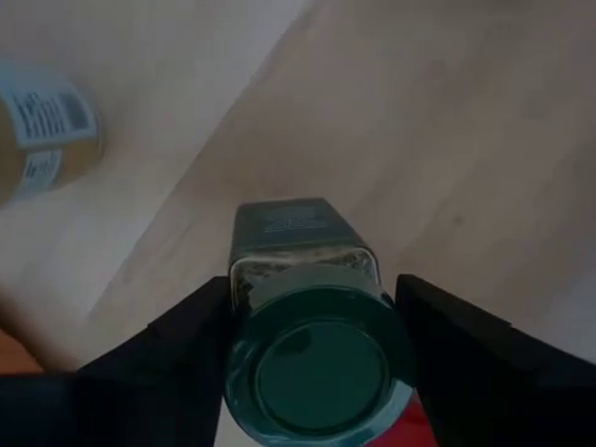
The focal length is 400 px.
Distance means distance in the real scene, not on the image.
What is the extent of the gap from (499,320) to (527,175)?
19.7cm

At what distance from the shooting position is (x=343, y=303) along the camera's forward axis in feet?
0.279

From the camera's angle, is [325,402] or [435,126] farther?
[435,126]

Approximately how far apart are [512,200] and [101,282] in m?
0.248

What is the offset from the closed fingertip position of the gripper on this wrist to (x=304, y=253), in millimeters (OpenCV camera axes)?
(-3, -11, -2)

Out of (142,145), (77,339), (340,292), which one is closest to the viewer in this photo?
(340,292)

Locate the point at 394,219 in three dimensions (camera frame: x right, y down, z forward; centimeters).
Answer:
(5.6, -0.3, 24.0)

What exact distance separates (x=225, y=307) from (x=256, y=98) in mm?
151

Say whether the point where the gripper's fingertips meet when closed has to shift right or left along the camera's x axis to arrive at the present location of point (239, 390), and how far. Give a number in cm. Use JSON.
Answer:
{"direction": "left", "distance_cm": 1.8}

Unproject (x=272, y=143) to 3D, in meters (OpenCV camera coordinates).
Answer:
(-0.014, -0.044, 0.220)

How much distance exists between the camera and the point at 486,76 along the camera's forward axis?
228mm

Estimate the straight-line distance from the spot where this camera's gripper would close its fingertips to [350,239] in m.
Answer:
0.017

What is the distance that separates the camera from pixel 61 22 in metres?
0.192

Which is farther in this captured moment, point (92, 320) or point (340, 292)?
point (92, 320)

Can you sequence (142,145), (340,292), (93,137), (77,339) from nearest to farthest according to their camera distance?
1. (340,292)
2. (93,137)
3. (142,145)
4. (77,339)

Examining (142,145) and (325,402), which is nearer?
(325,402)

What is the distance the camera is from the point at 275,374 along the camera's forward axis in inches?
3.39

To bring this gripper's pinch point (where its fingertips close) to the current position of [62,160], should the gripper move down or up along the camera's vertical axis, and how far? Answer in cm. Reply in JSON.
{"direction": "up", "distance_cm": 4.4}

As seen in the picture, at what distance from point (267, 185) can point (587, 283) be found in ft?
0.719

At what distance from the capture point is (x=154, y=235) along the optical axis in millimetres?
223

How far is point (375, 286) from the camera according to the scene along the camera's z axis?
0.093 metres

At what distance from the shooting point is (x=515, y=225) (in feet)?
0.828

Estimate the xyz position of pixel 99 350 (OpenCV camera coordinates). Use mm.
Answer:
(-119, 77, 235)

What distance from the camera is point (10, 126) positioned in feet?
0.401

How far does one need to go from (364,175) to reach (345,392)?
15.9cm

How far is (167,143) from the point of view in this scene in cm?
21.3

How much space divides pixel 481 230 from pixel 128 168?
0.686 feet
